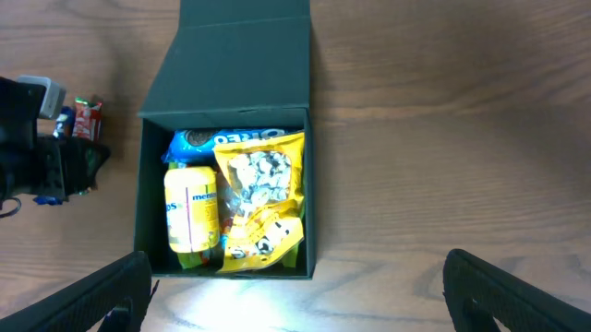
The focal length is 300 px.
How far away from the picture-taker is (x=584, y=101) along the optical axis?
14.50 inches

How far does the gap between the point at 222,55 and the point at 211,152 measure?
0.135 metres

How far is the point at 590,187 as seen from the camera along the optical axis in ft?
1.155

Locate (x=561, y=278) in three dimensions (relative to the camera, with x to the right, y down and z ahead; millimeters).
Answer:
(308, 131, 341)

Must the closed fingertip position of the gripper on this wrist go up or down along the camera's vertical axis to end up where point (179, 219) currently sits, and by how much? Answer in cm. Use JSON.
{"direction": "down", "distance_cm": 2.7}

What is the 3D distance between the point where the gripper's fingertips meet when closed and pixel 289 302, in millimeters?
310

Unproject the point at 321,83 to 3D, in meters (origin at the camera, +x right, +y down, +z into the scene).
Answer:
(0.040, -0.112, 0.414)

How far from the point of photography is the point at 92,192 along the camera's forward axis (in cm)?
42.9

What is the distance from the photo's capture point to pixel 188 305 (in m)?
0.387

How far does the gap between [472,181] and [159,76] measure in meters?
0.420

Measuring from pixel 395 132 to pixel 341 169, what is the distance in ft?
0.282

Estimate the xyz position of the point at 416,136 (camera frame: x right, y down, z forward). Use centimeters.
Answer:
(15.9, -3.7, 38.7)

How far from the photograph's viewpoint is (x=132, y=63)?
45.6cm

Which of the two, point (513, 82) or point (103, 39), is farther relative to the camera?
point (103, 39)

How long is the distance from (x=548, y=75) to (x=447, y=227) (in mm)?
236

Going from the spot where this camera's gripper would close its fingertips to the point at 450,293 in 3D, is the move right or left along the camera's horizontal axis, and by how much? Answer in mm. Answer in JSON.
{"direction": "right", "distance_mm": 48}

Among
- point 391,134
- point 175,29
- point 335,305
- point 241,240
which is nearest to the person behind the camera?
point 241,240

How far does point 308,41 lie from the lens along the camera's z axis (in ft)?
1.303

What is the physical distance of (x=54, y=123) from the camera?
0.454 m

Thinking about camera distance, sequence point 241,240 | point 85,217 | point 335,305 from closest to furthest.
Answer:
point 241,240 < point 335,305 < point 85,217

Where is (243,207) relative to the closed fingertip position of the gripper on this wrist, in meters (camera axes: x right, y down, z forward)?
(-0.055, 0.012, 0.238)

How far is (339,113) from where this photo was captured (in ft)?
1.326

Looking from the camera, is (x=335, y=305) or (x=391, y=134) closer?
(x=335, y=305)

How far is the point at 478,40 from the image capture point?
1.302 ft

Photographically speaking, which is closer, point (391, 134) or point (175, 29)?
point (391, 134)

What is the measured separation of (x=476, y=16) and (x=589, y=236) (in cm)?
30.6

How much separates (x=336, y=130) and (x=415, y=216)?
0.483 feet
